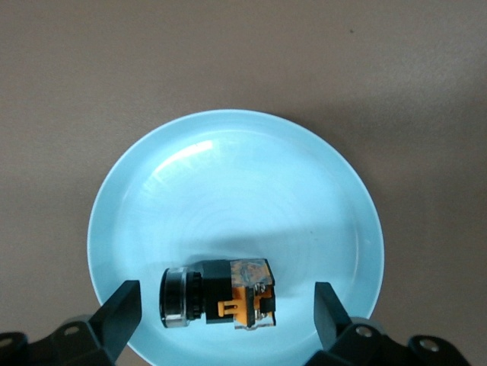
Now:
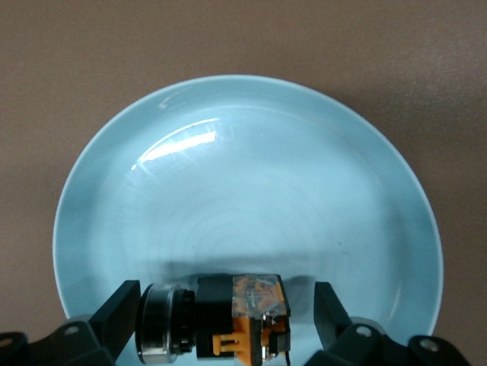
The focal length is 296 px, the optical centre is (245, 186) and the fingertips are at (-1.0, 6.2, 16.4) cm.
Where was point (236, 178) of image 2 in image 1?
[231, 184]
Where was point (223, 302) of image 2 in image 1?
[224, 278]
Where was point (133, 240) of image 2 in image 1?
[150, 235]
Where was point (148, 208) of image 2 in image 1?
[162, 210]
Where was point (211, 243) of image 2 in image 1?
[212, 235]
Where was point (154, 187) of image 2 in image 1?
[166, 193]
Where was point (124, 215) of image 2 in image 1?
[142, 216]
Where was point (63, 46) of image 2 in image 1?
[92, 84]
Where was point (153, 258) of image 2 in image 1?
[166, 248]
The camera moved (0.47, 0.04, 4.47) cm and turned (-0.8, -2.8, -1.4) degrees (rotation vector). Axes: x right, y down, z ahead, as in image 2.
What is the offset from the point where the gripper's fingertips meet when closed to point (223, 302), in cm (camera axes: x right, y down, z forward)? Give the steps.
Match in image 1: (224, 278)
Lens distortion: small
Corrected for the turn = (224, 278) rotated by (0.8, 2.8, 1.4) degrees = (236, 273)
Disparity in y = 273 - 302 = -29 px
Pixels from centre = 273 - 186 = 87 px
Depth = (focal length * move down - pixels from centre * move ahead) / disparity = (296 * 0.04 - 87 * 4.47) / (-29) = (11.84 - 388.89) / (-29) = -377.05 / (-29) = 13.0 cm
Right of the camera = (x - centre x) * depth / focal length = (223 - 245) * 13.0 / 296 = -1.0 cm
Down from the camera = (y - centre y) * depth / focal length = (302 - 186) * 13.0 / 296 = 5.1 cm
Offset = (right, down, depth) - fingertips = (-1.0, 5.1, 13.0) - (-1.0, 6.2, 16.4) = (0.0, -1.1, -3.4) cm
Between the fingers? maybe
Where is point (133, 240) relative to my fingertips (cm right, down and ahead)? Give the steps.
Match in image 1: (150, 235)
Lens distortion: small
Corrected for the turn = (150, 235) rotated by (0.8, 2.8, 1.4) degrees = (165, 228)
Disparity in x = 165 - 133 = 32 px
Pixels from centre = 165 - 245 = -80 px
Depth = (focal length * move right - pixels from centre * move ahead) / disparity = (296 * 0.47 - (-80) * 4.47) / 32 = (139.12 - (-357.6)) / 32 = 496.72 / 32 = 15.5 cm
Right of the camera = (x - centre x) * depth / focal length = (133 - 245) * 15.5 / 296 = -5.9 cm
Down from the camera = (y - centre y) * depth / focal length = (240 - 186) * 15.5 / 296 = 2.8 cm
Offset = (right, down, depth) - fingertips = (-5.9, 2.8, 15.5) - (-1.0, 6.2, 16.4) = (-4.9, -3.4, -0.9) cm
Between the fingers? no
